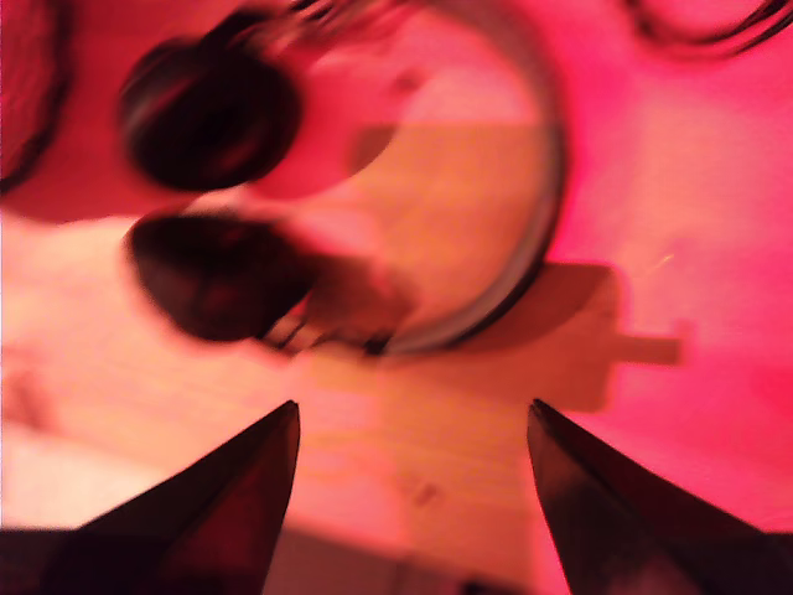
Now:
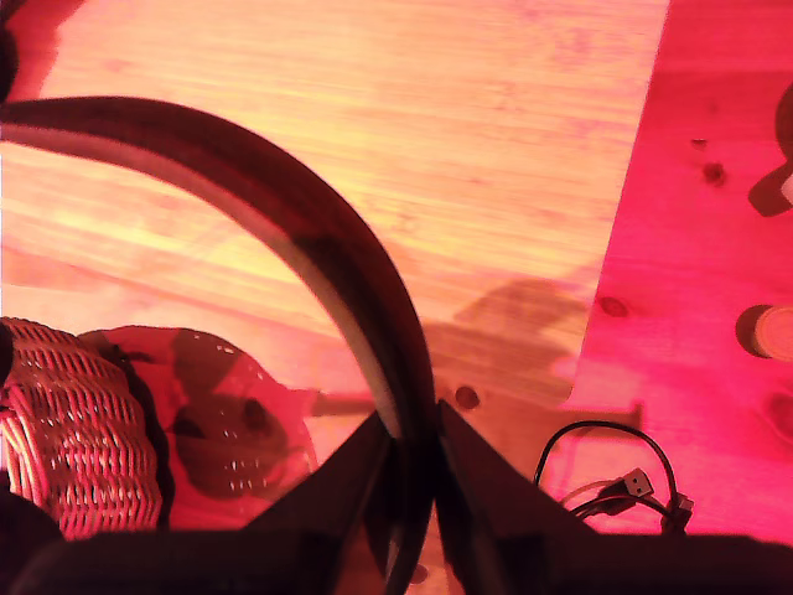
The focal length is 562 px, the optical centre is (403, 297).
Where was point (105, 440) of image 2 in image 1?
out of view
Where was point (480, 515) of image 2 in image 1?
on the gripper
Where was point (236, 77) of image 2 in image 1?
out of view
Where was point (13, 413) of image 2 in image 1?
out of view
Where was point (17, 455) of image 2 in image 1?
out of view
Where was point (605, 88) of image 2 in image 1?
out of view
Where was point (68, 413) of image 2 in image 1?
out of view
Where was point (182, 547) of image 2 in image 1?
on the gripper
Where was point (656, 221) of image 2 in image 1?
out of view
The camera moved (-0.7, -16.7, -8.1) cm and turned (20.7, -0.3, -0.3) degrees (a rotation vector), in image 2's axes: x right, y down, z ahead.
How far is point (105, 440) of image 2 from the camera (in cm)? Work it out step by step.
In image 1: out of view, so can't triangulate
Depth by eye: about 35.0 cm
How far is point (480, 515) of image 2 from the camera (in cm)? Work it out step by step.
In image 1: it moves with the camera, so can't triangulate
Depth by eye: about 8.2 cm
